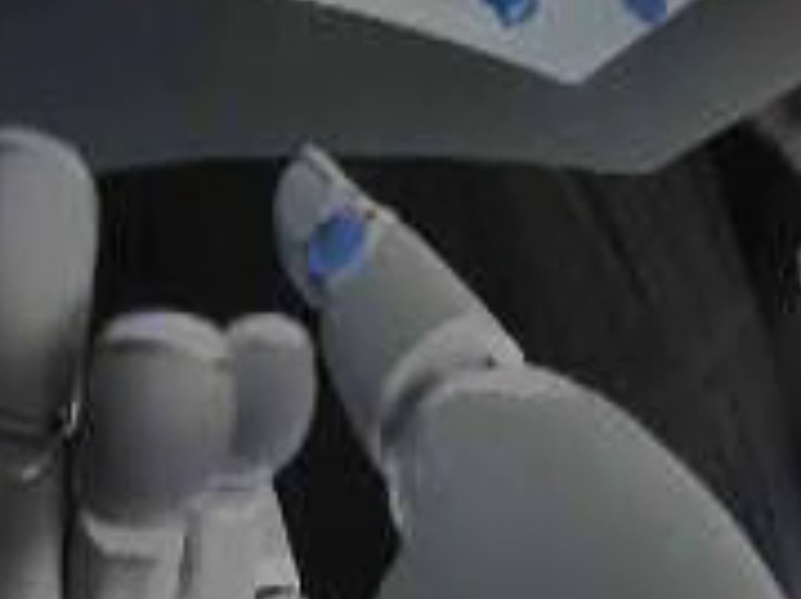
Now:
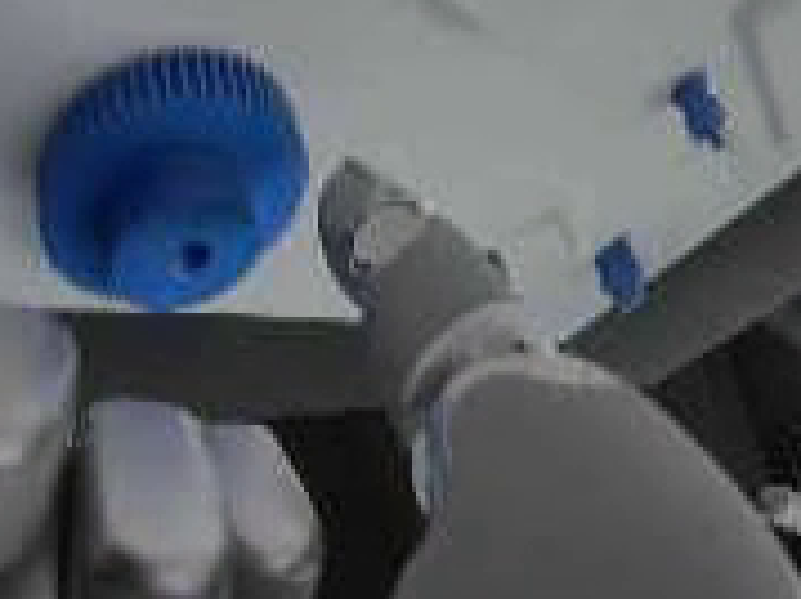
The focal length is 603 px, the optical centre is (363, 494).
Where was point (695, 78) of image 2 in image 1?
out of view
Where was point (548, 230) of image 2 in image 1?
out of view
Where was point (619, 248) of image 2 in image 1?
out of view
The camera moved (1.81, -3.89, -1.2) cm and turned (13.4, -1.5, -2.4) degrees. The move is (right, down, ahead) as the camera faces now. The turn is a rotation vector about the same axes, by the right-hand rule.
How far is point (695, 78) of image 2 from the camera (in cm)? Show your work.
Match in image 1: out of view, so can't triangulate
Depth ~ 15.4 cm
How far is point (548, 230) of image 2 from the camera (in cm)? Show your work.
Match in image 1: out of view, so can't triangulate
Depth ~ 22.3 cm
